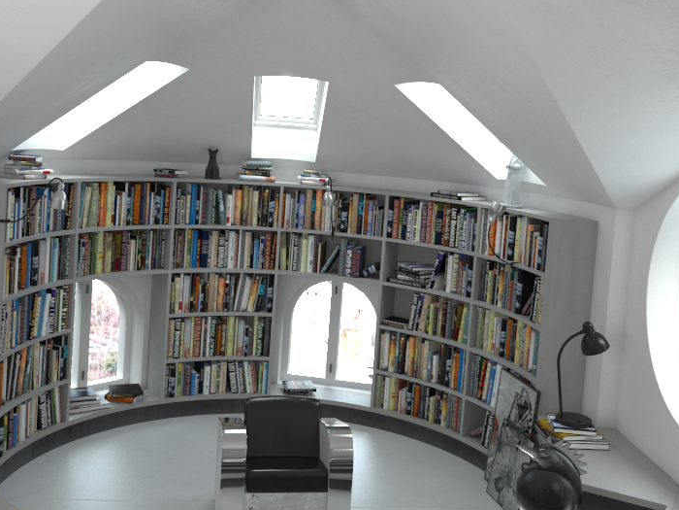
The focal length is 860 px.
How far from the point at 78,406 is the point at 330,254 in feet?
7.93

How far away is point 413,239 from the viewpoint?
7.28 meters

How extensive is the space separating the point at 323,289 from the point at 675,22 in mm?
28665

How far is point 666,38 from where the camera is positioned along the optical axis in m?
3.50

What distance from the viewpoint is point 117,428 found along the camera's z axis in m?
7.18

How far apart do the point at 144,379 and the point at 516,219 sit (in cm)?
355

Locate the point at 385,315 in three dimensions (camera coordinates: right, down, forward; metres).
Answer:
(0.40, 0.52, 7.60)

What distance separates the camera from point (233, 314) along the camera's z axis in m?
7.59

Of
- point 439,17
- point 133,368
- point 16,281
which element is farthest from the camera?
point 133,368

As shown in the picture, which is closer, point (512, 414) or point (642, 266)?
point (642, 266)

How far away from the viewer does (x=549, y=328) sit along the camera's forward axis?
603 cm

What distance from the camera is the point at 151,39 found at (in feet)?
16.1

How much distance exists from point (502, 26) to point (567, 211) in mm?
3079

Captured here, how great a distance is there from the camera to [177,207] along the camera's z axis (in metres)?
7.30

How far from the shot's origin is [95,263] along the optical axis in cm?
685

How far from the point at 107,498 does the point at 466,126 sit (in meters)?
3.73

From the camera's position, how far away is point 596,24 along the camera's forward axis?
341cm

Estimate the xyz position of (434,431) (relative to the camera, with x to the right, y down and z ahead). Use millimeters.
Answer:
(785, 1456, 7275)

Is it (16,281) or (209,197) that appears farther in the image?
(209,197)

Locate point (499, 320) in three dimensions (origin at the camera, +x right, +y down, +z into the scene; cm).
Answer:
(125, 50, 679)

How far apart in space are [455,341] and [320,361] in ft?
82.9

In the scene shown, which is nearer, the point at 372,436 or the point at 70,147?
the point at 70,147

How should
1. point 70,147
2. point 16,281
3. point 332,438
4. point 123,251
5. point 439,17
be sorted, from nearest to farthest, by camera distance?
point 439,17, point 332,438, point 16,281, point 70,147, point 123,251
